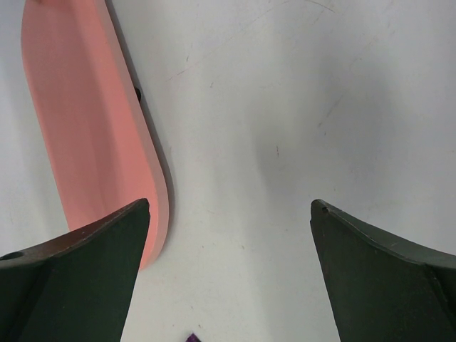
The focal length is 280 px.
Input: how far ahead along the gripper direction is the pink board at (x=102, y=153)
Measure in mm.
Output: 130
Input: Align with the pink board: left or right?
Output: left
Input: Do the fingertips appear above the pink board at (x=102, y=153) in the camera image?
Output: no
